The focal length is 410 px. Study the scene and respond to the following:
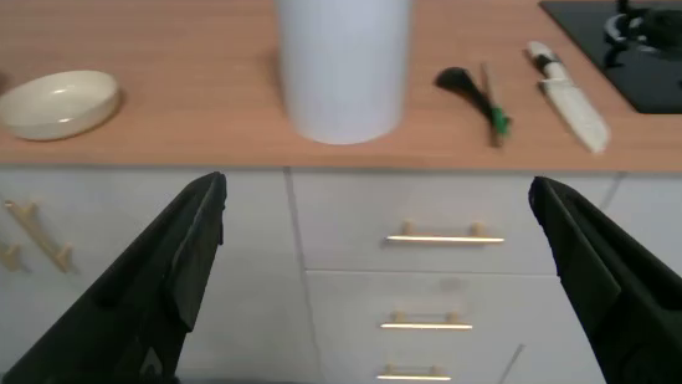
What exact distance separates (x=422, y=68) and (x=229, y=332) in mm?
545

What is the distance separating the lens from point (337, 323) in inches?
26.02

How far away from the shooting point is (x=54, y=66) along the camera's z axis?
58.4 cm

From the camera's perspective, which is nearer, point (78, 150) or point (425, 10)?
point (78, 150)

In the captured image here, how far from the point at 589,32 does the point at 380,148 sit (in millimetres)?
436

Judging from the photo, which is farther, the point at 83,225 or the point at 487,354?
the point at 487,354

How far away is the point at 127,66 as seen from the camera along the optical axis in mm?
574

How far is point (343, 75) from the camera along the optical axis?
0.36m

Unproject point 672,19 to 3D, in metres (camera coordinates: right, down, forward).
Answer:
(0.493, -0.257, 0.589)

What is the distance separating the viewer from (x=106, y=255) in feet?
1.88

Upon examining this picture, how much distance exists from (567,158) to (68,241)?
0.62m

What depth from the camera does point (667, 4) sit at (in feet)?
2.22

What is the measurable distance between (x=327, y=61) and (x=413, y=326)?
0.44m

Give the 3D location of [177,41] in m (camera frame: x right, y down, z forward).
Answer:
(-0.255, -0.235, 0.640)

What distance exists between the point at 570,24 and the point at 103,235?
29.56 inches

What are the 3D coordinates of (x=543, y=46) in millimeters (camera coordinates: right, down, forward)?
(273, -196, 540)

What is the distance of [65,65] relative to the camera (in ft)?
1.92

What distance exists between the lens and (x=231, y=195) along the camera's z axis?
0.47 metres

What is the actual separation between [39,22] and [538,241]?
2.949 feet

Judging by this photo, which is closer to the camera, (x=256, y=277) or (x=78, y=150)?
(x=78, y=150)

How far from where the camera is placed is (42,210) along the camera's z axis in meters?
0.51
